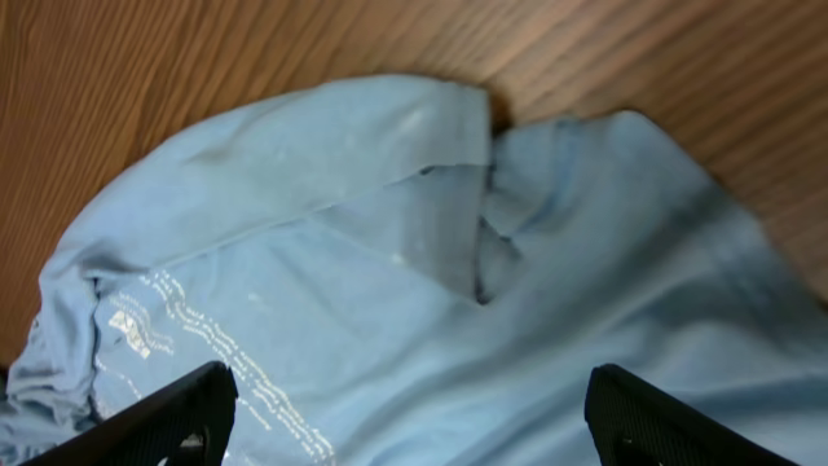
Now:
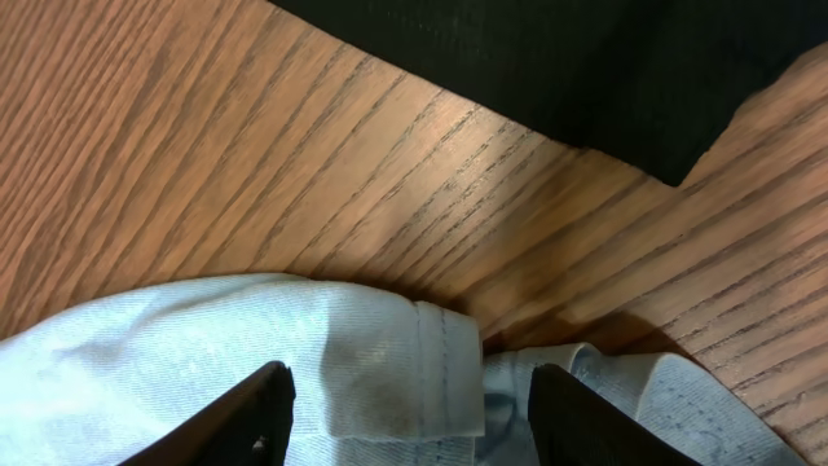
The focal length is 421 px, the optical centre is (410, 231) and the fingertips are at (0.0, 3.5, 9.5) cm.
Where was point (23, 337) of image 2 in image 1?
[151, 156]
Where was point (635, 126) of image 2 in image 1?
out of view
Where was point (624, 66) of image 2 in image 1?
out of view
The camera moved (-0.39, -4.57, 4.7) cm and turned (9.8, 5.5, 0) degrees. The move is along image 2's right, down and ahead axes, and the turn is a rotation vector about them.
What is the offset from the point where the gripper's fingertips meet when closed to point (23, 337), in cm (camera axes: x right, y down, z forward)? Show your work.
Match in image 1: (151, 156)
Lens distortion: small
Corrected for the turn = (151, 156) rotated by (-9.8, -5.5, 0) degrees = (97, 226)
Shift in y = 226 - 337 = -111 px
Pixels from centre = 226 - 231 = -5 px
Depth = (focal length * move down - pixels from centre * move ahead) / shift = (421 * (-4.57) - (-5) * 4.7) / (-111) = (-1923.97 - (-23.5)) / (-111) = -1900.47 / (-111) = 17.1 cm
Right of the camera ~ -15.9 cm
Down from the camera ~ 4.4 cm
From the fingertips = (right, down, depth) - fingertips = (-15.9, 4.4, 17.1) - (0.0, 3.5, 9.5) = (-15.9, 0.9, 7.6) cm
Between the fingers? no
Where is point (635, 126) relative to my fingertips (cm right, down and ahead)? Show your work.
Match in image 1: out of view, so can't triangulate
Estimated depth ~ 9.7 cm
Right of the camera = (x - centre x) * depth / focal length = (635 - 410) * 9.7 / 421 = 5.2 cm
Down from the camera = (y - centre y) * depth / focal length = (126 - 231) * 9.7 / 421 = -2.4 cm
From the fingertips = (right, down, depth) - fingertips = (5.2, -2.4, 9.7) - (0.0, 3.5, 9.5) = (5.2, -5.9, 0.2) cm
Between the fingers? no
